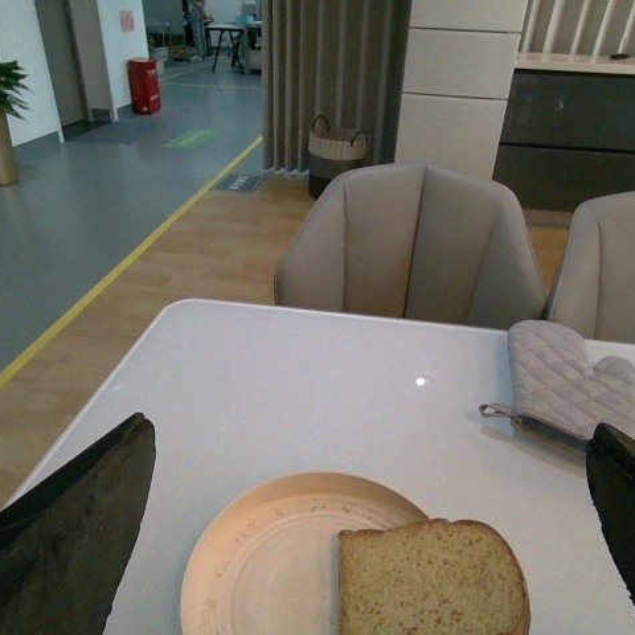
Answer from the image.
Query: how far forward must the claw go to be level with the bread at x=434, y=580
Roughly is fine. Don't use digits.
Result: seventeen centimetres
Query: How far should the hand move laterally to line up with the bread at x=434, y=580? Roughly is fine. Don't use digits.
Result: eight centimetres right
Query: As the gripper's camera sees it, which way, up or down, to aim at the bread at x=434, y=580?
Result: down
